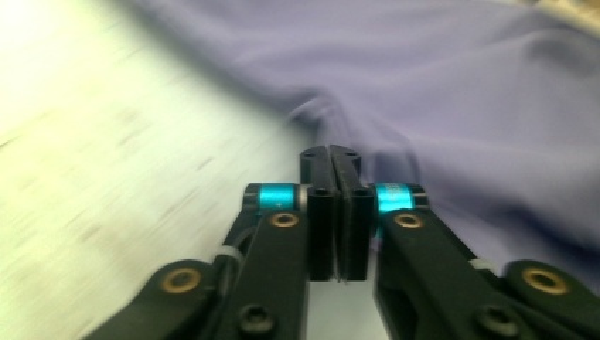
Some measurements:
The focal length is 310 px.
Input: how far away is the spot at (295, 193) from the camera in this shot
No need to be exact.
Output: 9 cm
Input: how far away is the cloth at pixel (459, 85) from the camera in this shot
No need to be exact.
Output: 19 cm
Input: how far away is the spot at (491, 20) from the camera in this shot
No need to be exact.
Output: 23 cm
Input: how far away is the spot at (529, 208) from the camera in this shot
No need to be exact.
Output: 14 cm
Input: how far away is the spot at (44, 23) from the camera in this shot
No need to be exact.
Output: 16 cm
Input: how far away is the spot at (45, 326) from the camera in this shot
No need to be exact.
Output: 9 cm
